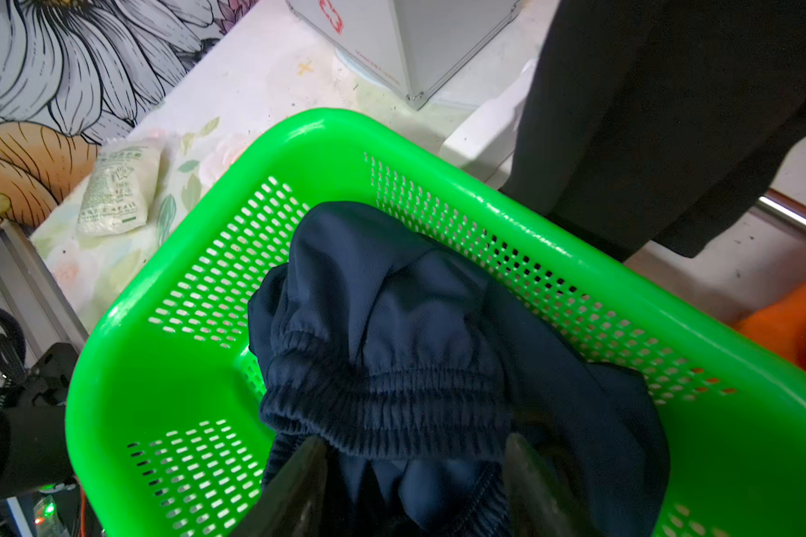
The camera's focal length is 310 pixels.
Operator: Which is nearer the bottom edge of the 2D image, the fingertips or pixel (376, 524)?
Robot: pixel (376, 524)
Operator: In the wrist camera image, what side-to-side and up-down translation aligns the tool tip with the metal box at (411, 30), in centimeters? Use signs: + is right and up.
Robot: [-0.5, 14.1]
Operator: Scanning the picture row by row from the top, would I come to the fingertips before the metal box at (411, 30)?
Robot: no
